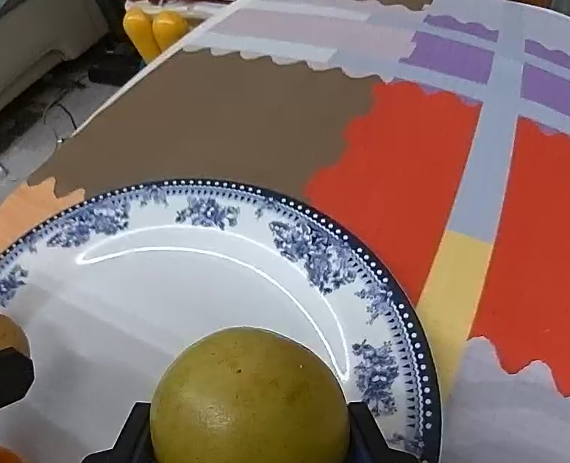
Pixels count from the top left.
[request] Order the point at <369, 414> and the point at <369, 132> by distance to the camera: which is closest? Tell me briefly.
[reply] The closer one is the point at <369, 414>.
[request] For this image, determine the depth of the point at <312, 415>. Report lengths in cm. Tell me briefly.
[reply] Its depth is about 8.9 cm.
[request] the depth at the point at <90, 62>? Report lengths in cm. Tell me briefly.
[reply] 190.7 cm from the camera.
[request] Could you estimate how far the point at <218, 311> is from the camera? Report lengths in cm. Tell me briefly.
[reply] Its depth is about 18.0 cm.
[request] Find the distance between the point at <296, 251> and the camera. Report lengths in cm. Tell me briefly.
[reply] The depth is 19.0 cm.
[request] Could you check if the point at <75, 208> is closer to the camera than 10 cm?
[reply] no
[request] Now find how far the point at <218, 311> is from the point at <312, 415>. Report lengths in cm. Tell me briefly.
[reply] They're about 9.7 cm apart.
